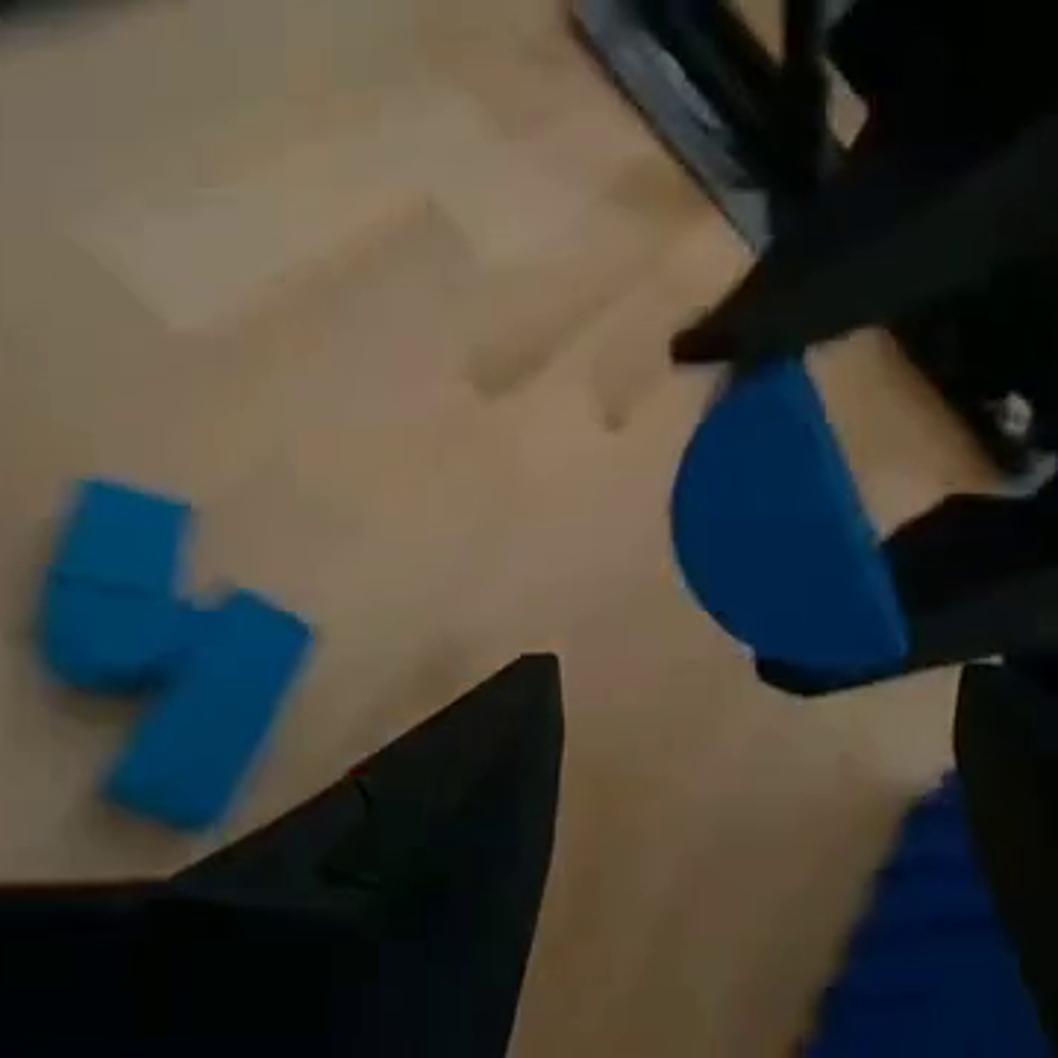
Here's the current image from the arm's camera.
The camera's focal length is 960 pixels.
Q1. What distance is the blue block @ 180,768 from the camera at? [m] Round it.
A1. The range from the camera to the blue block @ 180,768 is 0.25 metres.

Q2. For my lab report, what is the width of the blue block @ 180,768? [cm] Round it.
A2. The blue block @ 180,768 has a width of 3 centimetres.

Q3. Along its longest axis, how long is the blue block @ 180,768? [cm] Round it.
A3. Lengthwise, the blue block @ 180,768 comes in at around 6 centimetres.

